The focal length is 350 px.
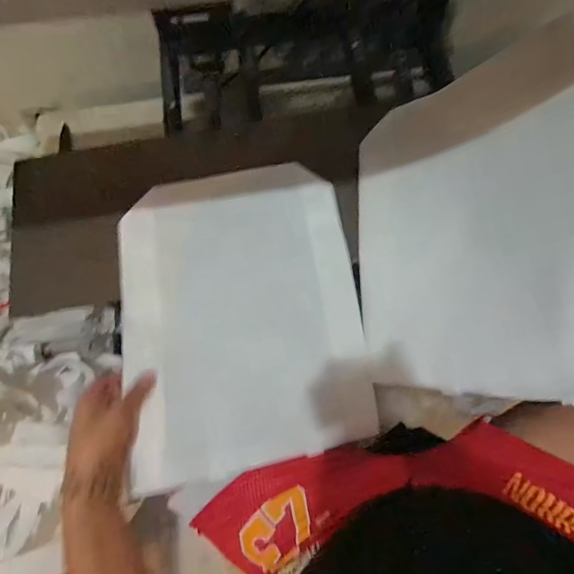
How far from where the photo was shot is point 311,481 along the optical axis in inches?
17.35

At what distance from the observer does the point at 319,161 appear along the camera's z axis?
30.64 inches

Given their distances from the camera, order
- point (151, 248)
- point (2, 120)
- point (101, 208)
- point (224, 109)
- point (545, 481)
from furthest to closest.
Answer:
point (2, 120), point (224, 109), point (101, 208), point (151, 248), point (545, 481)

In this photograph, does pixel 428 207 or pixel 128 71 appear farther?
pixel 128 71

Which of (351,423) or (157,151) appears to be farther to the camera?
(157,151)

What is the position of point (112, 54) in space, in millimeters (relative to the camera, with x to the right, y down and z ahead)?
(-484, -645, 979)

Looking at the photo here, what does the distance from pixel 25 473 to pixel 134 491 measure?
159mm

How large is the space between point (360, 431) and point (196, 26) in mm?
775

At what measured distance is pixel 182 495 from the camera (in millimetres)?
455

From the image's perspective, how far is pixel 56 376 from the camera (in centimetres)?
56.1

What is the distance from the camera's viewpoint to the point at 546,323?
1.267 ft

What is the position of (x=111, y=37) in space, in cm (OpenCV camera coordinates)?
(-47.7, -67.7, 95.8)

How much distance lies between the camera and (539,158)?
37.8 cm

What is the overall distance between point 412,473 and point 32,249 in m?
0.640

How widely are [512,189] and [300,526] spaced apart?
46.1cm

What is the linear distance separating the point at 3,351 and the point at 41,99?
0.783m

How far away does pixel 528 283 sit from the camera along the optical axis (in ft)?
1.315

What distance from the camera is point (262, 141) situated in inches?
30.20

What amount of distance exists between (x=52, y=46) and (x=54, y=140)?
42.7 centimetres

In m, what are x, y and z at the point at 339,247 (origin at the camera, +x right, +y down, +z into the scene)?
(0.079, -0.059, 0.529)

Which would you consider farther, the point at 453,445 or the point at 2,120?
the point at 2,120

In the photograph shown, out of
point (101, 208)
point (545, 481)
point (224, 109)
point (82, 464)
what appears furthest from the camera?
point (224, 109)

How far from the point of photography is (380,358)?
0.506m
